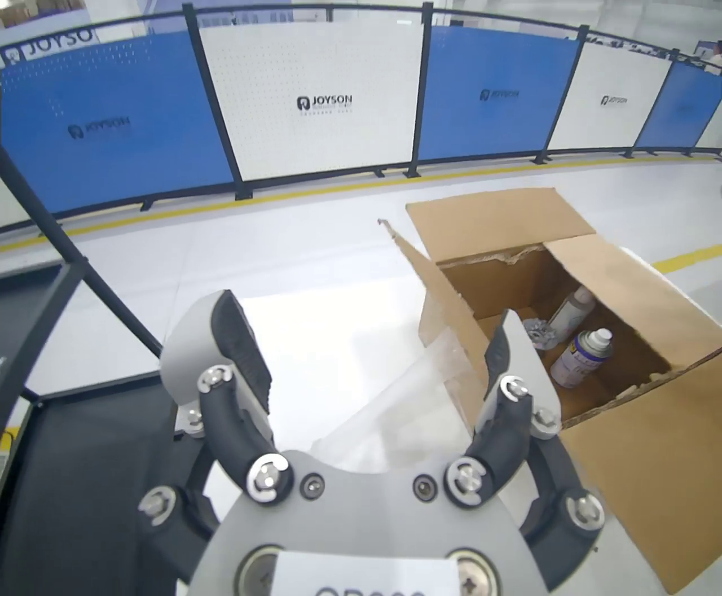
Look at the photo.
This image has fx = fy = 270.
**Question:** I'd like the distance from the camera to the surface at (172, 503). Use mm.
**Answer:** 65

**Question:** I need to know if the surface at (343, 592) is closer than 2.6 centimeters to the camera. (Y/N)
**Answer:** N

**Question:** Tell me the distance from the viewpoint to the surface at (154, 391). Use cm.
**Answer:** 62.7

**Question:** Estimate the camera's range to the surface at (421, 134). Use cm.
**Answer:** 216.4

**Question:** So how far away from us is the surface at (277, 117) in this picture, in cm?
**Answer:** 186.4

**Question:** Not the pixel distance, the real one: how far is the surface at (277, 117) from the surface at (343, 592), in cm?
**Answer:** 234.4

